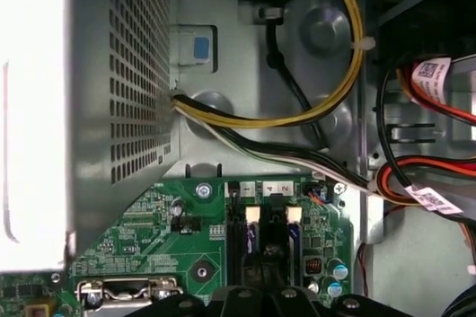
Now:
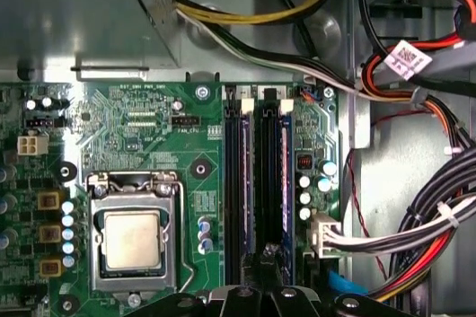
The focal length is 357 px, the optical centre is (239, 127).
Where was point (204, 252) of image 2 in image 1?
out of view
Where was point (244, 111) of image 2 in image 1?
[249, 221]
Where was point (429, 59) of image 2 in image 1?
[459, 210]
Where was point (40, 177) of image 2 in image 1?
[29, 283]
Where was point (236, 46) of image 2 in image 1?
[240, 143]
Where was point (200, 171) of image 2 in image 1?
[202, 273]
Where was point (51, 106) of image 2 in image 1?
hidden
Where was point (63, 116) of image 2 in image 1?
hidden
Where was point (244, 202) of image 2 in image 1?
hidden
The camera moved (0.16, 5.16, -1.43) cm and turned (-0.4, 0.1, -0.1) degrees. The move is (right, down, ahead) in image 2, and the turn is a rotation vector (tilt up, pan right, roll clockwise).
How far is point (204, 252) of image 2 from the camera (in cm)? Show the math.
In image 1: out of view, so can't triangulate
Depth by eye ≈ 20.3 cm
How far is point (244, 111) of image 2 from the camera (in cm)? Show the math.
In image 1: (249, 221)
Lens distortion: small
With the camera's turn undone = (249, 221) rotated by (0.4, -0.1, 0.1) degrees = (248, 218)
Disparity in y = 218 - 111 = 107 px
Pixels from centre = 218 - 127 = 91 px
Depth = (focal length × move down - pixels from centre × move ahead) / disparity = (357 × 5.16 - 91 × (-1.43)) / 107 = (1842.12 - (-130.13)) / 107 = 1972.25 / 107 = 18.4 cm
